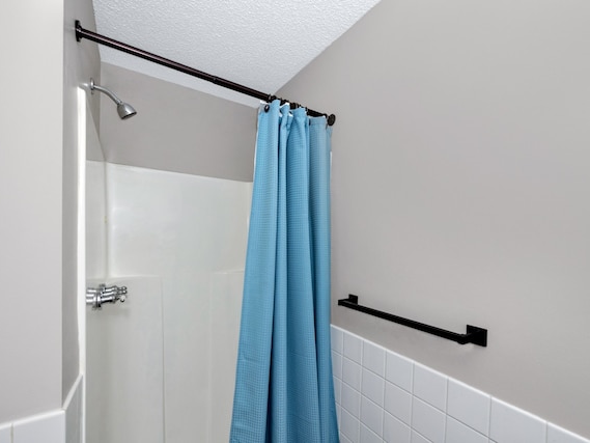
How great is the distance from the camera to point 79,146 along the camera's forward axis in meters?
0.81

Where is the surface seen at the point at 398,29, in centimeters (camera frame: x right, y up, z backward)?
(37, 69, -99)

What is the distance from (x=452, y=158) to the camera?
0.82 metres

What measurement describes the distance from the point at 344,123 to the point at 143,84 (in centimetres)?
118

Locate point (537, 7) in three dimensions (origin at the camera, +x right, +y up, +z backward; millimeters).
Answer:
(583, 512, -652)

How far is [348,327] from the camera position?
1.16 metres

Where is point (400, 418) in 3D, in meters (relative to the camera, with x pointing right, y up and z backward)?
(0.35, -0.66, -0.91)

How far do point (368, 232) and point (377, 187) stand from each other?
179mm

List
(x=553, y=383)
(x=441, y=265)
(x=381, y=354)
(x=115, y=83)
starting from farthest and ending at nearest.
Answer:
(x=115, y=83) > (x=381, y=354) > (x=441, y=265) > (x=553, y=383)

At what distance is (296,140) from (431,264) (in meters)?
0.68

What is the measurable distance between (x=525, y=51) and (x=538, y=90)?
0.37ft

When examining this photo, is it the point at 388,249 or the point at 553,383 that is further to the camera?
the point at 388,249

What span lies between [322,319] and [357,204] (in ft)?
1.59

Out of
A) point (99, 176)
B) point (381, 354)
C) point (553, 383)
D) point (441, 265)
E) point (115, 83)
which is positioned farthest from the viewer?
point (115, 83)

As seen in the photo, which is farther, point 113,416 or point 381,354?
point 113,416

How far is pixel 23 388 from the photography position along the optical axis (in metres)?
0.61

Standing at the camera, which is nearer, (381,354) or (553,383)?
(553,383)

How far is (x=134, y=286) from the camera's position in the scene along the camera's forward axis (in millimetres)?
1439

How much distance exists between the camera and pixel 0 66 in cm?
59

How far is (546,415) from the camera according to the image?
617 millimetres

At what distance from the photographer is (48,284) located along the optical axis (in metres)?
0.63

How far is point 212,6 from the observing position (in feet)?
3.62

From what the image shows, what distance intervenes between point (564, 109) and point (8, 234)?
125 cm
